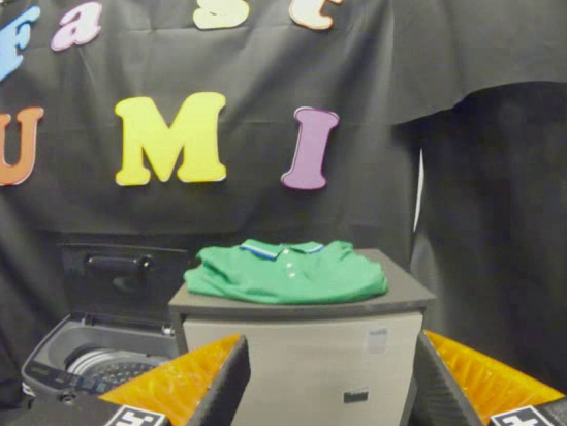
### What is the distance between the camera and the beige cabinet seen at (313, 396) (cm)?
46.2 cm

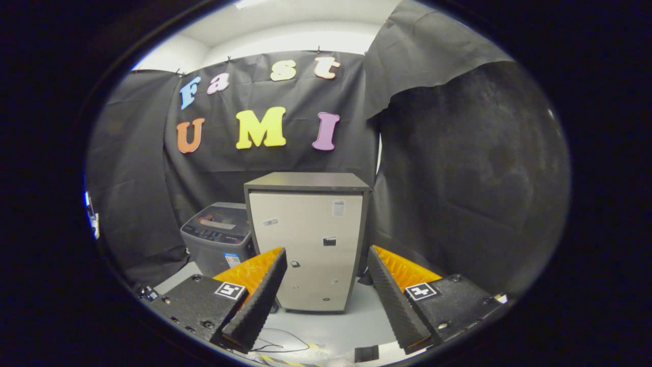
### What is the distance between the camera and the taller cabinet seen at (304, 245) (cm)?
35.5 cm

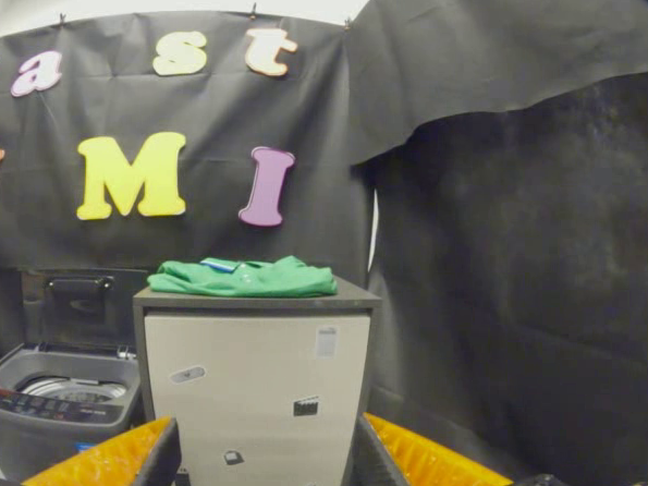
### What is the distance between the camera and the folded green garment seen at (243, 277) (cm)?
59.2 cm

